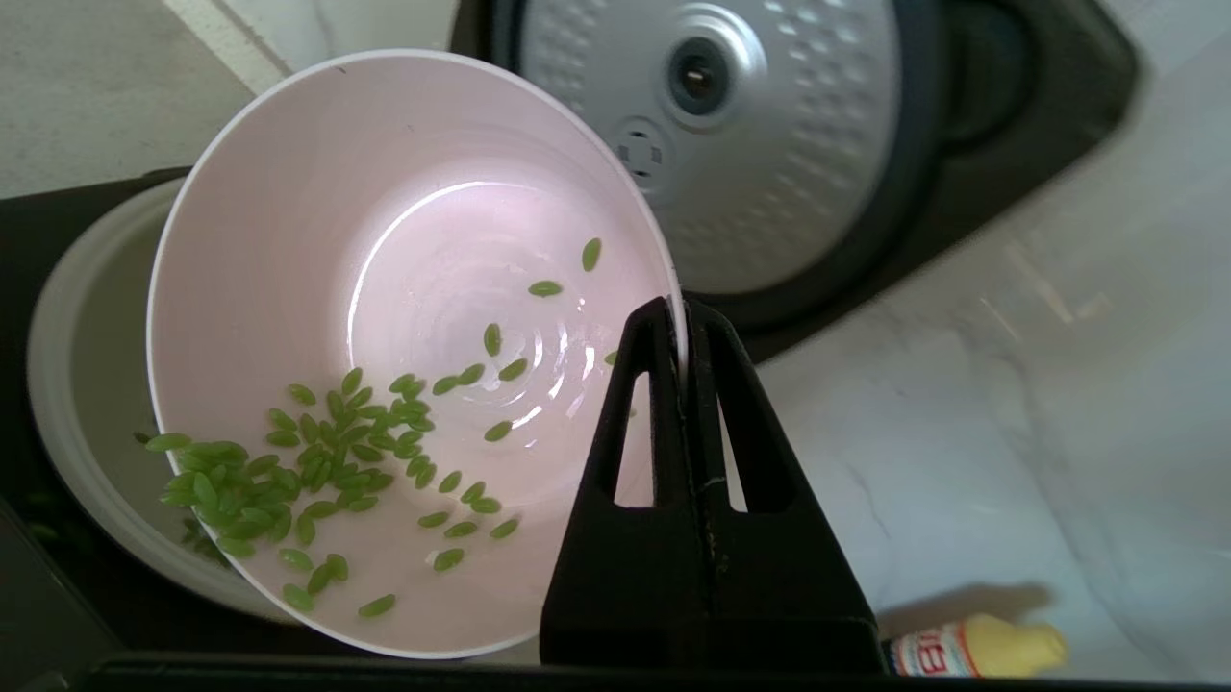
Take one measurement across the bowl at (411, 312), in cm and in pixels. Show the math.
Actual size ≈ 12.6 cm
Opposite edges: (260, 589), (536, 87)
Size in pixels = √((536 − 260)² + (589 − 87)²) = 573 px
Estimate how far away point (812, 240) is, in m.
0.29
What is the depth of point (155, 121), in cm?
47.3
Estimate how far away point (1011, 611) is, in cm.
51.4
